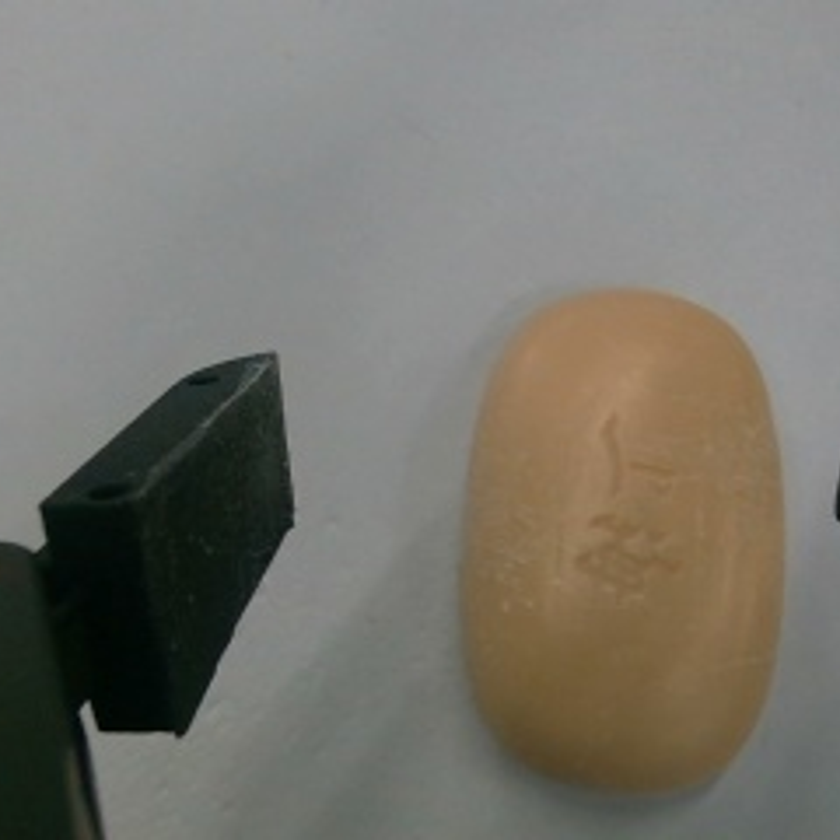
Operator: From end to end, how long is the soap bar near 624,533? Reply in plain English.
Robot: Roughly 0.092 m.
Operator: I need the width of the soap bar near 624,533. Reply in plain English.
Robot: Around 0.057 m, I'd say.
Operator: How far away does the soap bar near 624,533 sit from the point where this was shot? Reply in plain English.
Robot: It's roughly 0.131 m from the lens.
